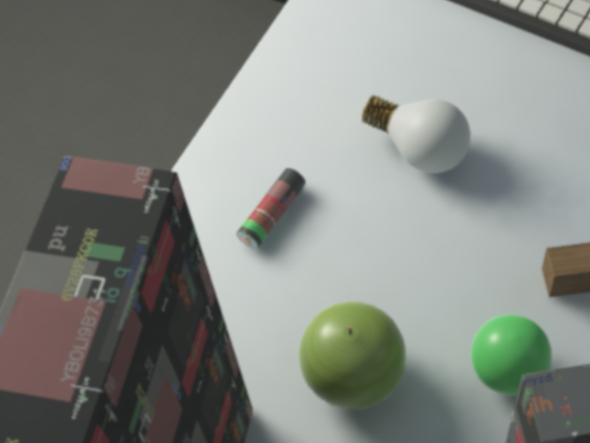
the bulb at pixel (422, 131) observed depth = 80.3 cm
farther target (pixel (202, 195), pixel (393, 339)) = pixel (202, 195)
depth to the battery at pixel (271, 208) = 81.9 cm
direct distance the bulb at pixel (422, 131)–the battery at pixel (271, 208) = 13.3 cm
